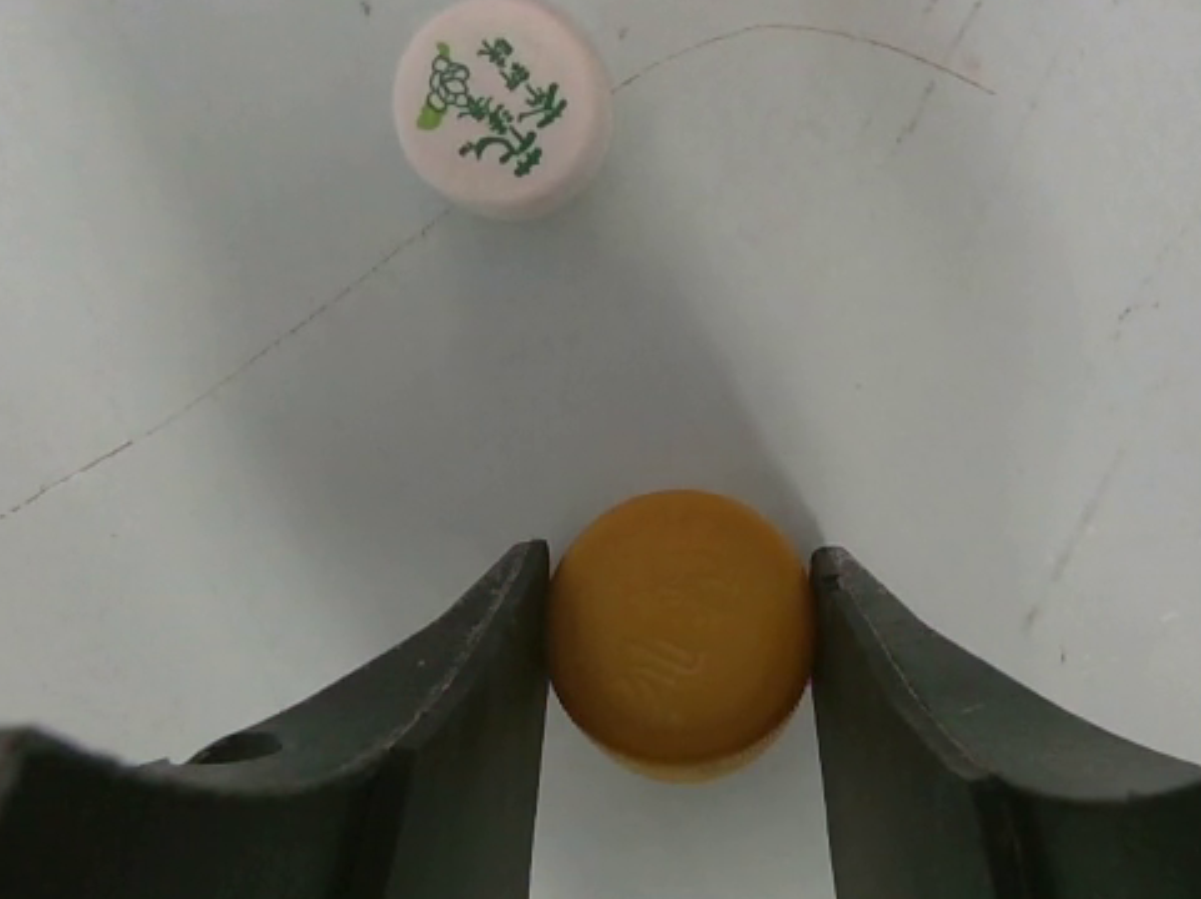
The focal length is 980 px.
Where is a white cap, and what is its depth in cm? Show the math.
Pixel: (505, 93)
Endpoints: (423, 28), (582, 187)
Size in the image = sqrt((582 - 423)^2 + (187 - 28)^2) = 225 px
Physical size: about 3.1 cm
Distance = focal length * physical size / size in the image = 980 * 3.1 / 225 = 13.5 cm
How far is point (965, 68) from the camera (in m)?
0.142
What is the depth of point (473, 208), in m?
0.142
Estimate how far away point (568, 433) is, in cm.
15.1
